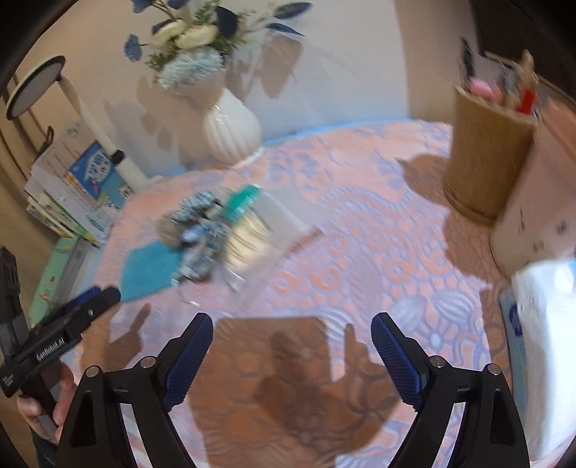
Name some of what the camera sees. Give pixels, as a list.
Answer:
- wooden holder (486,151)
- white plastic pack (543,324)
- clear container (273,230)

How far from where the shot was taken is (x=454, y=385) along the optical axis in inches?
2.01

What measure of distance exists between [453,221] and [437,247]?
0.037m

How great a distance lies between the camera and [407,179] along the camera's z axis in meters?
0.213

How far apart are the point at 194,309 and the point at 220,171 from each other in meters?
0.239

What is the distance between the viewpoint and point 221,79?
233mm

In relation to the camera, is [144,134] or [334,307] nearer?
[334,307]

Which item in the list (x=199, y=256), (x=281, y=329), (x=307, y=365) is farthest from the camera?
(x=199, y=256)

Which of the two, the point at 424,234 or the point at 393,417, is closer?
the point at 393,417

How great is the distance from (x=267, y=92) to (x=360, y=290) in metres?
0.357

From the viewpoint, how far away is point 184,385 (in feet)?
0.232

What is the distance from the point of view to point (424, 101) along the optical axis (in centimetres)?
26.9

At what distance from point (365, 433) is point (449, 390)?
93mm

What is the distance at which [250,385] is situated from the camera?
14.9 cm

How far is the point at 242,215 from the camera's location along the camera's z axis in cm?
20.3

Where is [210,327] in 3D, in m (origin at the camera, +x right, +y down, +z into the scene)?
(-0.042, 0.038, 0.108)

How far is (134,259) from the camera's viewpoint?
10.64 inches

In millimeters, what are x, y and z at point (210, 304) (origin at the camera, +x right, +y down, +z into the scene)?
(-78, 48, 203)
